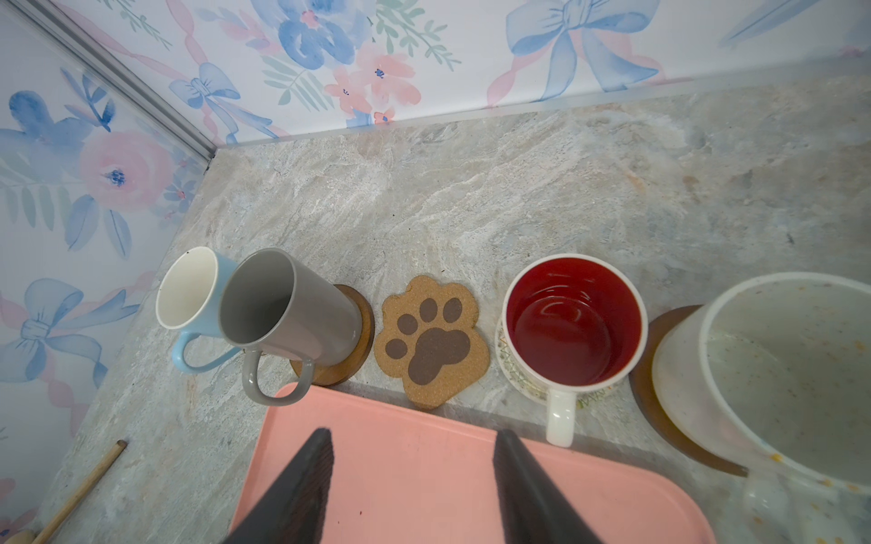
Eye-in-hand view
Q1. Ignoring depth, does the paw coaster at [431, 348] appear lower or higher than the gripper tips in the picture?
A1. Higher

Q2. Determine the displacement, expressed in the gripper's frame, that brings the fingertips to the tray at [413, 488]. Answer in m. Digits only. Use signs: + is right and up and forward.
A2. [0.003, -0.192, 0.098]

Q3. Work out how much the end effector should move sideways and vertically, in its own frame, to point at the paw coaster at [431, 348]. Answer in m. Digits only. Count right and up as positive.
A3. [0.022, -0.114]

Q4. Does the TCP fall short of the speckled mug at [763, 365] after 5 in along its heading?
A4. No

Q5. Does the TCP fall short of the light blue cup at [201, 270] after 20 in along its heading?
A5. No

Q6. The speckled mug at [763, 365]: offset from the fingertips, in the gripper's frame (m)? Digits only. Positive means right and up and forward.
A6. [0.242, -0.059, 0.095]

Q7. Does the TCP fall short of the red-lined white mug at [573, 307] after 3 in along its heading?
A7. Yes

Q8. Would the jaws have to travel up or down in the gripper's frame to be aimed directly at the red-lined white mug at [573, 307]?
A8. down

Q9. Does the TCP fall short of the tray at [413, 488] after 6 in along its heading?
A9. No

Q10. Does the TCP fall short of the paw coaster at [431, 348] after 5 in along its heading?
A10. Yes

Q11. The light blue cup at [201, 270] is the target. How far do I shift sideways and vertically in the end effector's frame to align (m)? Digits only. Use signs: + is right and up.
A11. [-0.235, -0.068]

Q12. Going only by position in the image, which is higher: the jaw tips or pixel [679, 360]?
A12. Pixel [679, 360]

